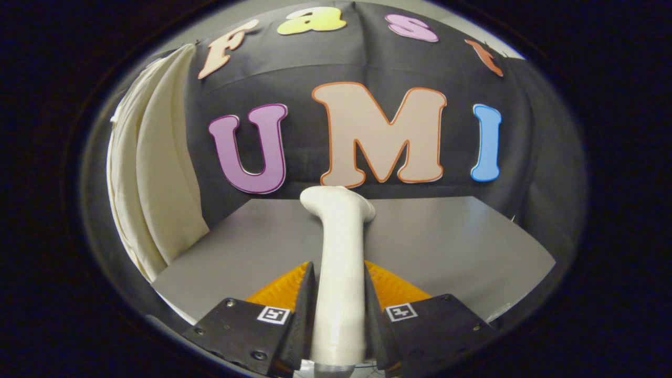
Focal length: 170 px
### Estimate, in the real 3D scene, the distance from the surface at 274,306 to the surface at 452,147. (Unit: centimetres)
From the surface at 274,306 to the surface at 452,147 it is 55.2 cm.

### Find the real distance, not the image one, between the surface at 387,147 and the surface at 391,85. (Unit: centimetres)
Between the surface at 387,147 and the surface at 391,85, the distance is 20.2 cm.

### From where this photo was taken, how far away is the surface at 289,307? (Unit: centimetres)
From the viewpoint of this photo, the surface at 289,307 is 7.6 cm away.

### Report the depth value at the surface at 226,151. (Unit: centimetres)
The camera sees the surface at 226,151 at a depth of 44.6 cm.

